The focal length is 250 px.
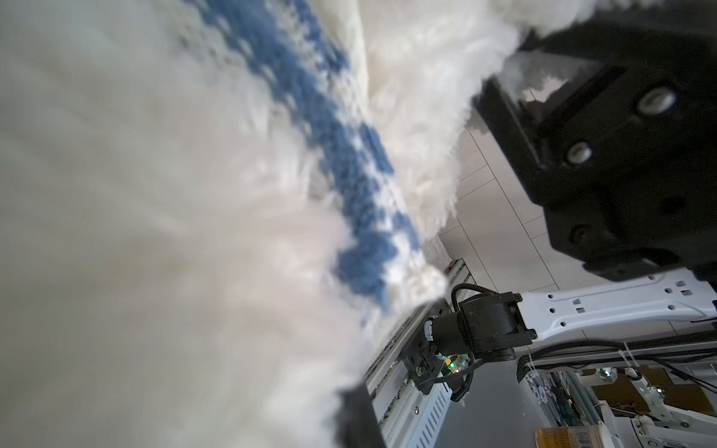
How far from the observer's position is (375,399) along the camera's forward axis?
0.327 meters

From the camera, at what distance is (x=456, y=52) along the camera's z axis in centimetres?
7.1

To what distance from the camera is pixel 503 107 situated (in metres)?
0.089

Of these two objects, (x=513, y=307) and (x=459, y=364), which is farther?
(x=459, y=364)

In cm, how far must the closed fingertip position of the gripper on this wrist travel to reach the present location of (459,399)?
45.5

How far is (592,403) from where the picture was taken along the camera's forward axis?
0.919m

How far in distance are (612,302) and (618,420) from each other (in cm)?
105.2

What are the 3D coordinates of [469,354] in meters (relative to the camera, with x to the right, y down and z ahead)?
(0.213, 0.187, 0.430)

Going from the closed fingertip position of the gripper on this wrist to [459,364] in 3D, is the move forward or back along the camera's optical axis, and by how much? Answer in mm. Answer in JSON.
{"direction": "forward", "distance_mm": 351}

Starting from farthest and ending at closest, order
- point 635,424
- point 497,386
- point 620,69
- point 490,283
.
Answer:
point 635,424, point 490,283, point 497,386, point 620,69

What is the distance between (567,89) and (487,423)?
1.828ft

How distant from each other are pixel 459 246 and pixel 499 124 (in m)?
0.668

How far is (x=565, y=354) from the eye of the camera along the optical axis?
0.576 m

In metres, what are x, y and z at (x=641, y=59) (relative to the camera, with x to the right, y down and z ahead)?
(0.081, -0.046, 0.069)

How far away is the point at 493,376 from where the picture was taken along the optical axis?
0.553 m

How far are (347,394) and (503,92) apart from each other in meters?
0.107

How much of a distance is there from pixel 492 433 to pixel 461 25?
609 millimetres

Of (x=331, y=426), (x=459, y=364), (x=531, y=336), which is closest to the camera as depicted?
(x=331, y=426)

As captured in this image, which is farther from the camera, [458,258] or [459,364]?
[458,258]

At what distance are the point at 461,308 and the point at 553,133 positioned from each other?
13.87 inches

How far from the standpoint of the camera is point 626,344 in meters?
0.482

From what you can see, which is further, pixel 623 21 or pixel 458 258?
pixel 458 258

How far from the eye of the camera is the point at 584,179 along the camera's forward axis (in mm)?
94

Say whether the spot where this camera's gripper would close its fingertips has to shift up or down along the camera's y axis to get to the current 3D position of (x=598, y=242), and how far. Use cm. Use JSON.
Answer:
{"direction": "up", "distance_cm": 5.0}

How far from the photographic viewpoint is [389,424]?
0.323 m

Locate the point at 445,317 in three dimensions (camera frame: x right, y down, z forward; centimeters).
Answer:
(16.9, 12.6, 42.5)

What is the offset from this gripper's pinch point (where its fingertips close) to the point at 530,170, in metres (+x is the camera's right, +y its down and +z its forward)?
(0.076, -0.077, 0.008)
